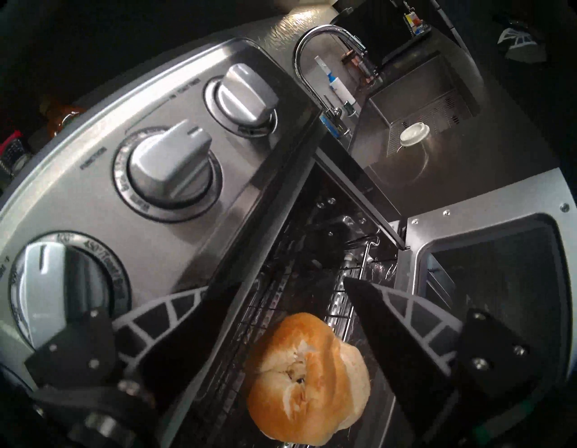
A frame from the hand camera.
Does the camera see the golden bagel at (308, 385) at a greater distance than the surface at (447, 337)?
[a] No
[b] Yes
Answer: [b] Yes
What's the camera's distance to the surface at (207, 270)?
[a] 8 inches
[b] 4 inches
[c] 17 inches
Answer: [b] 4 inches
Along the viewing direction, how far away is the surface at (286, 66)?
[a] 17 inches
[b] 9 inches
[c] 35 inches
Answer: [c] 35 inches
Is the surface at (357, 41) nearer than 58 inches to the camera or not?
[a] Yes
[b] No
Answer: [a] Yes
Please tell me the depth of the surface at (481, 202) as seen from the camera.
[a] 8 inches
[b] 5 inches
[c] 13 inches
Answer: [a] 8 inches
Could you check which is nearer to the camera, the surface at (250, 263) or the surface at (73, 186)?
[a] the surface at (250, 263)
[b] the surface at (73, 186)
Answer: [b] the surface at (73, 186)
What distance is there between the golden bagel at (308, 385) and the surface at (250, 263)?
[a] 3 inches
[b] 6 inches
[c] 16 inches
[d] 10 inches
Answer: [a] 3 inches
